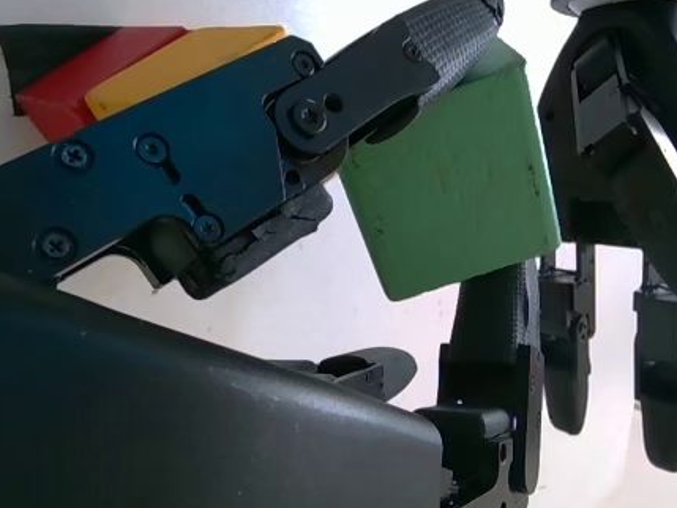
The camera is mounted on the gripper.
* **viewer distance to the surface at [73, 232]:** 3.0 inches
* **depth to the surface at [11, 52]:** 8.6 inches
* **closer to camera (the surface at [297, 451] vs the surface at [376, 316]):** The surface at [297, 451]
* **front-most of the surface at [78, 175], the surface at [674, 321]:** The surface at [78, 175]
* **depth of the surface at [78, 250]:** 3.0 inches
